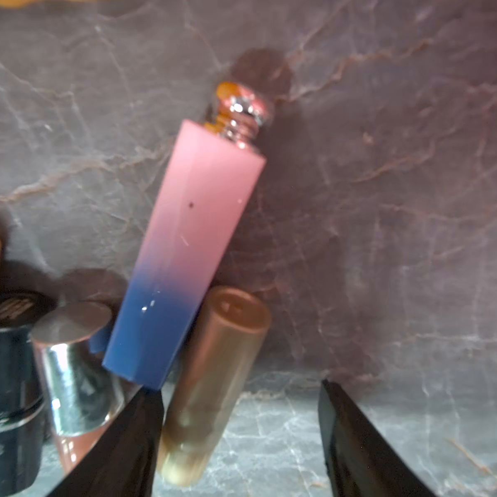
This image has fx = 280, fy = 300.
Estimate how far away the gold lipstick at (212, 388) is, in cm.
8.4
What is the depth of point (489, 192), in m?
0.076
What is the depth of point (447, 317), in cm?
8.8
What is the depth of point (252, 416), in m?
0.107
